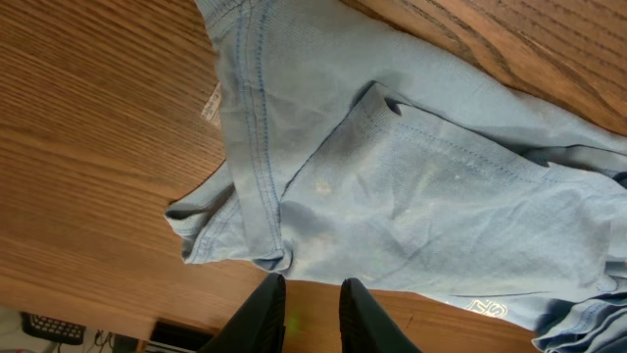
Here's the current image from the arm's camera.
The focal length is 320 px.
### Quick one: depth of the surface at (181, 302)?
I'd estimate 0.300 meters.

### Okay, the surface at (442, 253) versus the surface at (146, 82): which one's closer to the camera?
The surface at (146, 82) is nearer.

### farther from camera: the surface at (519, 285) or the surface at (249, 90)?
I think the surface at (519, 285).

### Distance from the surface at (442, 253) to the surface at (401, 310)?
They're about 0.116 meters apart.

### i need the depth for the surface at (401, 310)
Looks like 0.290 meters.

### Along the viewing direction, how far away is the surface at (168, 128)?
The depth is 0.176 meters.

